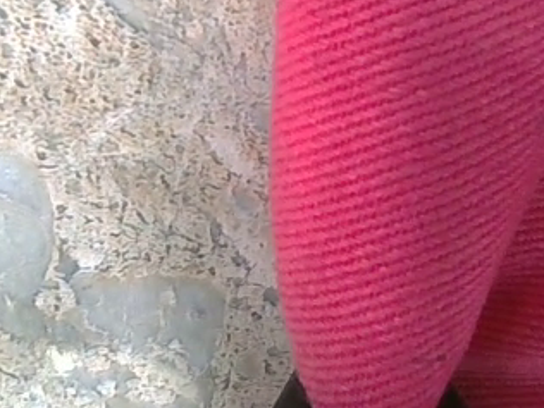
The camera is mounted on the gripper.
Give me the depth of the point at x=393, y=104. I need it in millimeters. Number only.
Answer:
66
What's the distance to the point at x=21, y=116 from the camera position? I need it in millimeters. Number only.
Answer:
86
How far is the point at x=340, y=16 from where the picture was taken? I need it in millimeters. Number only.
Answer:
65
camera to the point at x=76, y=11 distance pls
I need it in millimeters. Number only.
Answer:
82
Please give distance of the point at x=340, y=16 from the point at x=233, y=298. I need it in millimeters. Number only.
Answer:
49
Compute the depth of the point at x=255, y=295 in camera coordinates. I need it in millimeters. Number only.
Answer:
101
